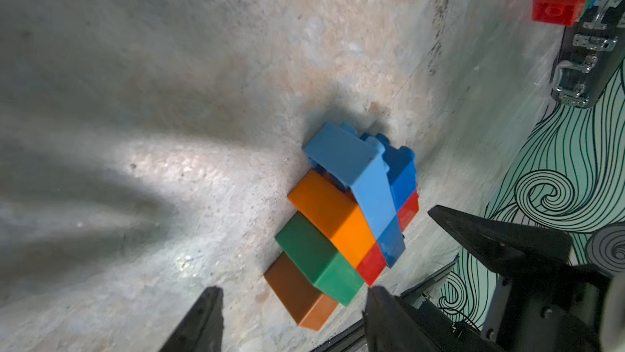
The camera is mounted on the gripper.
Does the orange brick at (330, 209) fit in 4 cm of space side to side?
yes

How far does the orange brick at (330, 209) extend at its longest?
5.1 cm

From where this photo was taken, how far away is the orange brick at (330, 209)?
12.4 cm

